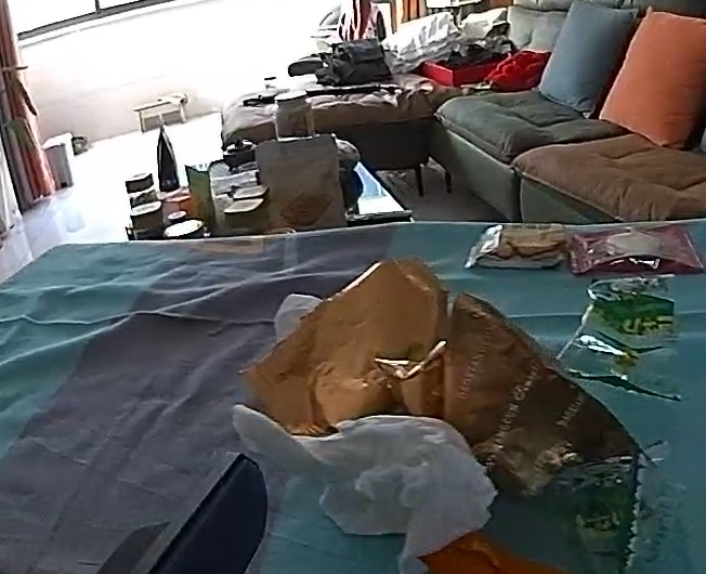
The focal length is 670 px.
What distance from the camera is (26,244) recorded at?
123.53 inches

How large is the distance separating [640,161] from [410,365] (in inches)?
59.72

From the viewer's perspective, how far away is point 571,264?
1.324ft

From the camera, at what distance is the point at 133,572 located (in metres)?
0.081

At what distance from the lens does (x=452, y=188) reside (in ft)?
8.774

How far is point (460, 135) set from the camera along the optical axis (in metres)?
2.254

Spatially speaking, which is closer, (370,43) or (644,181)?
(644,181)

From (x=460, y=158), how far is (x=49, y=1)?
4090mm

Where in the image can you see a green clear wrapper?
(631, 321)

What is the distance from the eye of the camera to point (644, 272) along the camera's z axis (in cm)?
38.0

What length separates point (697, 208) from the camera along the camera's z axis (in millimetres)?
1200

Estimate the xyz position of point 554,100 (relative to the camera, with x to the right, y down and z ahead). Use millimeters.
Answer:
(704, -675, 2240)

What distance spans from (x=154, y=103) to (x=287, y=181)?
4.212 meters

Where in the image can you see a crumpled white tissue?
(409, 478)

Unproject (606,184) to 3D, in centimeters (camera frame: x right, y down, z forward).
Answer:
(55.8, -23.0, 138.8)

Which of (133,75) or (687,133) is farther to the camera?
(133,75)

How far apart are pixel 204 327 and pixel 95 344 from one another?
0.249 feet

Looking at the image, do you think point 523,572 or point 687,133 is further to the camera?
point 687,133

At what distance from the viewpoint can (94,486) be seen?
287 mm
